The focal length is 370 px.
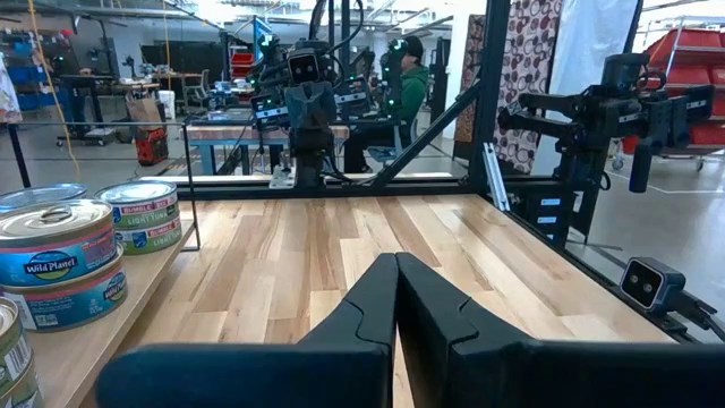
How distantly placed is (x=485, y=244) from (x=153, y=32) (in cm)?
472.0

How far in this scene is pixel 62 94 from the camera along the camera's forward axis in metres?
4.16

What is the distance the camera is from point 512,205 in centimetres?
80.4

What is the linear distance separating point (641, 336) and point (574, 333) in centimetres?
6.6

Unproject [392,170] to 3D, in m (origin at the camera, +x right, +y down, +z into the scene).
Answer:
(0.057, -0.078, 0.766)

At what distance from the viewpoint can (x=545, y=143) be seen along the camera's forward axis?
2.68m

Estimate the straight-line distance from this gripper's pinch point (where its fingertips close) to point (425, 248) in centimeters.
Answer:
44.7

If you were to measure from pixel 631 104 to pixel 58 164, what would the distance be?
5078 mm

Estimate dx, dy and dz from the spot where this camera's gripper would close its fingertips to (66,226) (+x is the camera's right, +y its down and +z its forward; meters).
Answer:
(-0.247, -0.005, 0.178)

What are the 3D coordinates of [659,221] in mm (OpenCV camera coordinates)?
(2286, 105, 2814)

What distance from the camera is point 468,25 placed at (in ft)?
12.37

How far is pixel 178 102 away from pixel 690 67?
5262 mm

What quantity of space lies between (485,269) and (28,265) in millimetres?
467

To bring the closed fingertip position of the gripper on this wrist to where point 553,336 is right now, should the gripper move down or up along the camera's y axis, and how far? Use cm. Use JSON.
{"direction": "down", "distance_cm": 10.9}

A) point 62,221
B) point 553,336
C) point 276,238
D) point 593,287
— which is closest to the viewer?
point 62,221

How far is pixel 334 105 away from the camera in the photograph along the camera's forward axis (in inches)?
22.14

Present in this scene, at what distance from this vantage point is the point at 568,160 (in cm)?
81.8

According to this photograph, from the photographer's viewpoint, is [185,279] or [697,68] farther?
[697,68]

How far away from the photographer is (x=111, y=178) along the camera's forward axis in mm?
3601

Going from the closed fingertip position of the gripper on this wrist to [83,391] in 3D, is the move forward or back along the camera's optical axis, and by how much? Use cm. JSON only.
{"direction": "forward", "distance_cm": 13.7}

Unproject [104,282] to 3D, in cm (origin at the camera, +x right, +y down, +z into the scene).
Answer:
(-21.9, 6.3, 30.6)

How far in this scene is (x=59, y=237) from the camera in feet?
0.90

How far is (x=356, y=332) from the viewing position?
0.199 ft

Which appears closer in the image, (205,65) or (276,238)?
(276,238)

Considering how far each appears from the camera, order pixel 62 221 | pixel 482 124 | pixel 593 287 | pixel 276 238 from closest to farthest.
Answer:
pixel 62 221 → pixel 593 287 → pixel 276 238 → pixel 482 124

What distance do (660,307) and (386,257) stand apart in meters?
0.43
